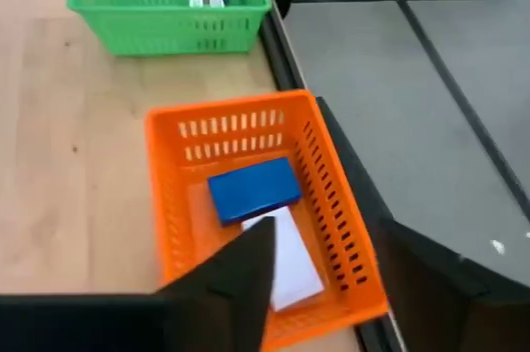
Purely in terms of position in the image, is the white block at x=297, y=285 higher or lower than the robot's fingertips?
lower
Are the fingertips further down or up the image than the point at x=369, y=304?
up
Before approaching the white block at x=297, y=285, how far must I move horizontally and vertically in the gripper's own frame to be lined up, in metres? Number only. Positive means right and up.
[-0.011, -0.076]
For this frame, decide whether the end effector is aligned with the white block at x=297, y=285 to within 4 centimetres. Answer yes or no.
no
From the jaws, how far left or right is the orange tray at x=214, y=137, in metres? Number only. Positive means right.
-0.066
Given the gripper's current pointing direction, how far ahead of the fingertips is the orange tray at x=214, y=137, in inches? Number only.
4.8
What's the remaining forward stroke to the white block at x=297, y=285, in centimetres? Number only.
6.7
